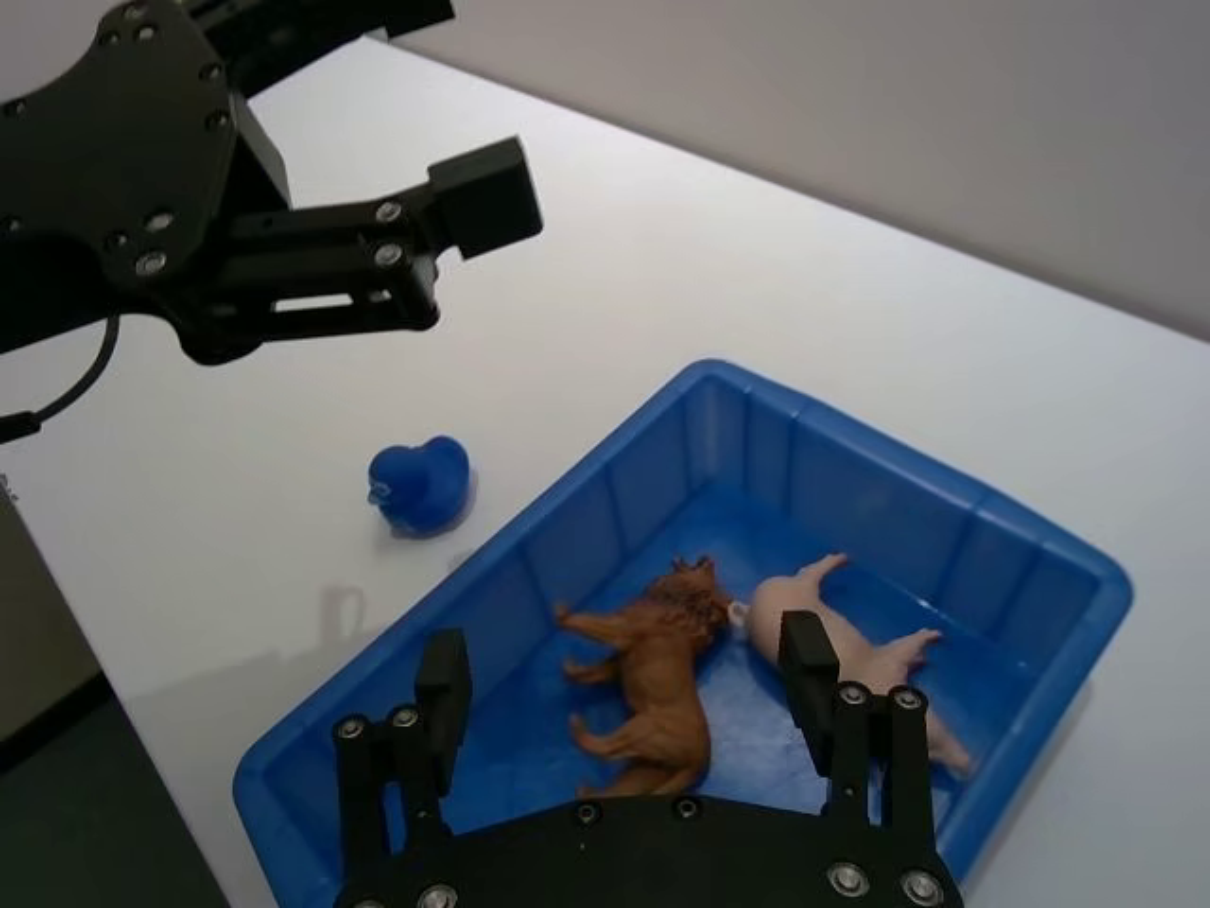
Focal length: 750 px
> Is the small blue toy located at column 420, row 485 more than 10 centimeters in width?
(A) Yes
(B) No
B
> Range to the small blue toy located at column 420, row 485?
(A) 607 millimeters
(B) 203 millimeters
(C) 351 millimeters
C
